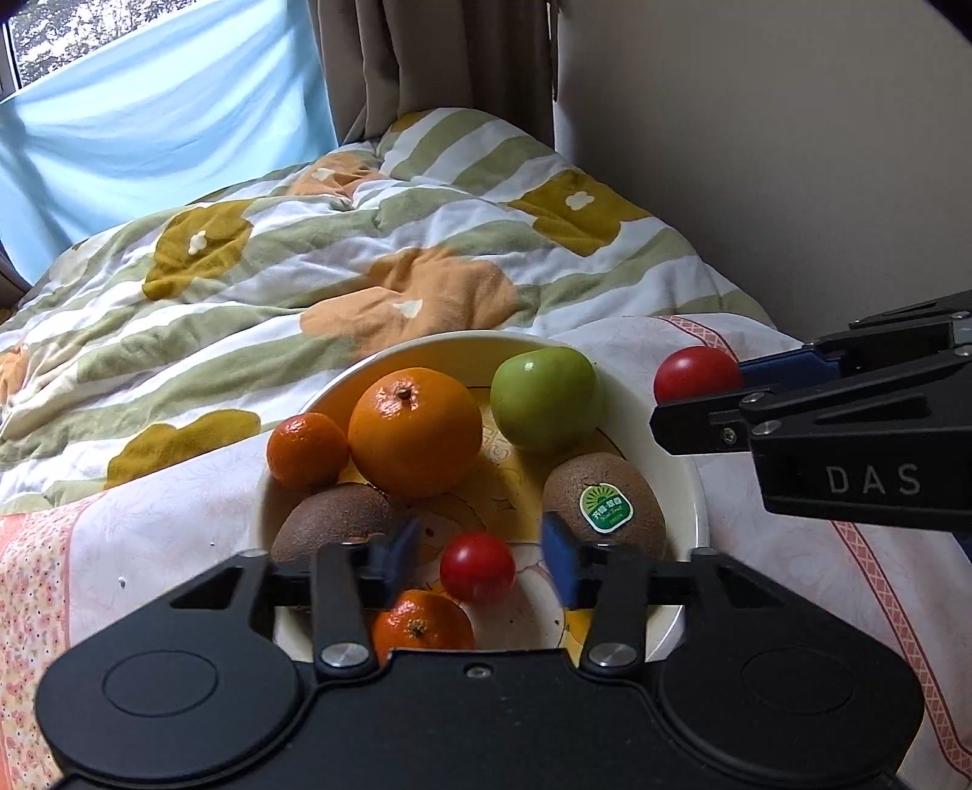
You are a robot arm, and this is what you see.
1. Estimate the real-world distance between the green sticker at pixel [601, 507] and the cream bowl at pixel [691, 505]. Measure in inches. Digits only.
1.9
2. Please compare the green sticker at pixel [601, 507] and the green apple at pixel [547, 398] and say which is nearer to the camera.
green sticker
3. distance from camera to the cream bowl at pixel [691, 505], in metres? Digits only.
0.182
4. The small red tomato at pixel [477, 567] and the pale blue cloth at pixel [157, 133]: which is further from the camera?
pale blue cloth
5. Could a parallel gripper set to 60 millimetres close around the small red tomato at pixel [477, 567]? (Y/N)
Y.
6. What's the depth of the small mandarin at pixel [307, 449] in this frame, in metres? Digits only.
0.186
